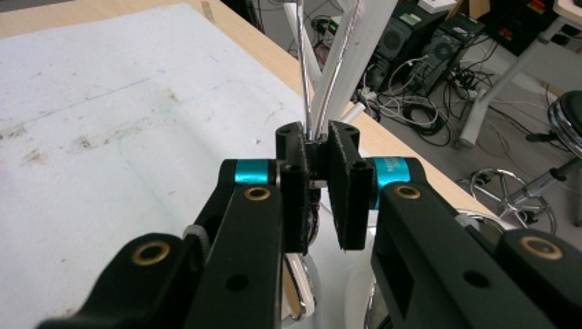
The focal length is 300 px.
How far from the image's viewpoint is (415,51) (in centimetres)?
142.3

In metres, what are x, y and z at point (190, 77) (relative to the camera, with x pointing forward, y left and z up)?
(0.358, 0.121, 0.104)

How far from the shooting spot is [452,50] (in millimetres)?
1362

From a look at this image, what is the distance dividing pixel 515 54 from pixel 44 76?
268.0 centimetres

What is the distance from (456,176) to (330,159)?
4.258 ft

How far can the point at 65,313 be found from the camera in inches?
7.72

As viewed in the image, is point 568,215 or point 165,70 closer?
point 165,70

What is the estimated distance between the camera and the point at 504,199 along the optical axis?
103.4cm

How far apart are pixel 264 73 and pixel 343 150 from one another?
31.9 cm

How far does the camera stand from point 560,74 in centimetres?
128.3

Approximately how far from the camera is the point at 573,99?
0.795 meters

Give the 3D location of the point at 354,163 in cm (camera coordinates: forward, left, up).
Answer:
(9.1, -2.0, 0.0)

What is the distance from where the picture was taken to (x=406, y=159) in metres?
0.094

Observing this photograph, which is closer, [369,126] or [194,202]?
[194,202]

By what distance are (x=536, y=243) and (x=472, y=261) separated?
0.019 m

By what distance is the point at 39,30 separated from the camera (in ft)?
1.184

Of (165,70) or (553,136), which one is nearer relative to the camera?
(165,70)
